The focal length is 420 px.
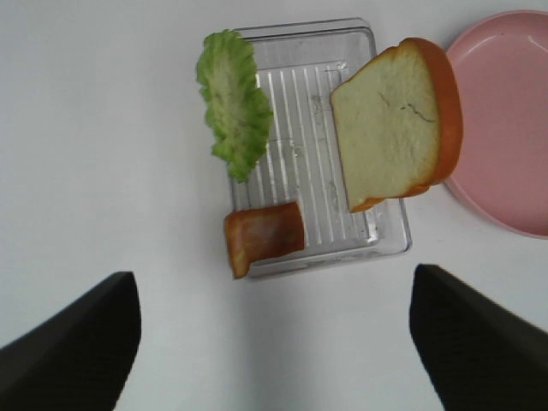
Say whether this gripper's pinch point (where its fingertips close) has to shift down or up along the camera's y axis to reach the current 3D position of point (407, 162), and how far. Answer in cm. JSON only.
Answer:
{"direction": "up", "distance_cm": 4.8}

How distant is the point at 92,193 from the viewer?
352mm

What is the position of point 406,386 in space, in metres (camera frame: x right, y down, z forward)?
(0.112, 0.168, 0.359)

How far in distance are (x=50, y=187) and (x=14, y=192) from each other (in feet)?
0.090

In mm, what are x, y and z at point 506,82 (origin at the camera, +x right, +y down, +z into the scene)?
(223, -99, 407)

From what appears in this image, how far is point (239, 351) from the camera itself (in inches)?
13.65

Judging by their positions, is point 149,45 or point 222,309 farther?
point 149,45

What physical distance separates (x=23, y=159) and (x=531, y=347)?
14.73 inches

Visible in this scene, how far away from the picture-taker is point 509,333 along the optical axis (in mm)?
82

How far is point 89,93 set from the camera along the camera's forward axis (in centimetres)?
36.5

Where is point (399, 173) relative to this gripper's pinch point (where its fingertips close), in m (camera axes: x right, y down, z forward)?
(0.087, -0.041, 0.170)

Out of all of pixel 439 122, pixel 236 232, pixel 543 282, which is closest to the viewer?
pixel 439 122

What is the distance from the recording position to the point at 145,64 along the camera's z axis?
375 mm

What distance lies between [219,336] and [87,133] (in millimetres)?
202

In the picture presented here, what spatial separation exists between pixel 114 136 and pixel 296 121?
15.9cm

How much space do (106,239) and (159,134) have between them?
3.85 inches

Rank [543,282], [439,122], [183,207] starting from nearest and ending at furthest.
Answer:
[439,122]
[183,207]
[543,282]

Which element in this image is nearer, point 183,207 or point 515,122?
point 183,207

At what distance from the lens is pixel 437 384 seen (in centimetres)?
10.6

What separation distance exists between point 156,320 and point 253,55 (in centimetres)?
23.9

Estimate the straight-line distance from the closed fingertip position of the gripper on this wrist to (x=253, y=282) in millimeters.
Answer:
242

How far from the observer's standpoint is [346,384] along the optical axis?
0.353m

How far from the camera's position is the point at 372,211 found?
0.378 metres

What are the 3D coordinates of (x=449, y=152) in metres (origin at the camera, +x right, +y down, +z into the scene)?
(0.105, -0.020, 0.253)

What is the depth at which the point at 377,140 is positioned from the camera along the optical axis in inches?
12.37

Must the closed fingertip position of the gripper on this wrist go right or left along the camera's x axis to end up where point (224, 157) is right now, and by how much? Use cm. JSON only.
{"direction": "left", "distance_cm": 3.4}

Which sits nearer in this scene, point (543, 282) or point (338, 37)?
point (338, 37)
